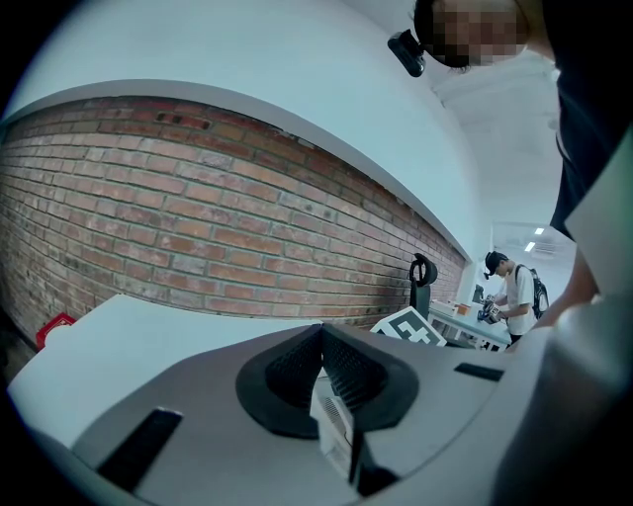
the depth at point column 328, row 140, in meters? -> 0.437 meters
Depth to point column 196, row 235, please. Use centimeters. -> 39.0 centimeters
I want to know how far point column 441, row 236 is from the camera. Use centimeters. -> 112.2 centimeters
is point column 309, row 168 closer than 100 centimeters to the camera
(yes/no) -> yes
